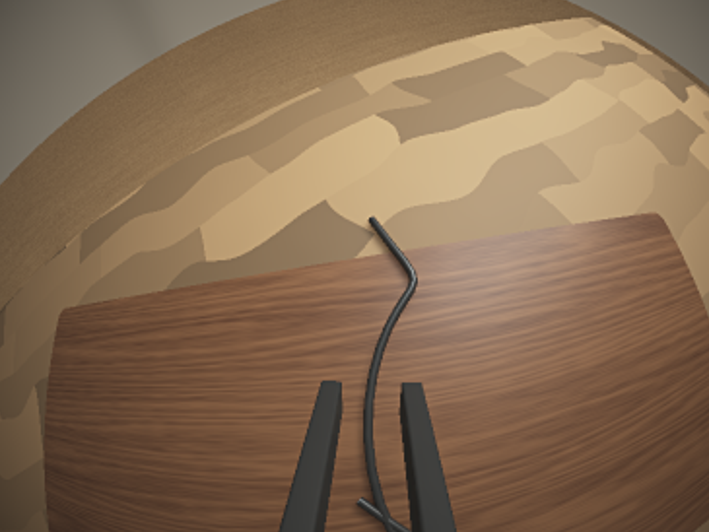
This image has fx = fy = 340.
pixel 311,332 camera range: 217 mm
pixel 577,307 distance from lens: 197 mm
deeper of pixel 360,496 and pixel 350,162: Pixel 350,162
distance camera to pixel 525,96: 315 mm
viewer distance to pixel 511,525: 139 mm
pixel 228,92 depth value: 2134 mm
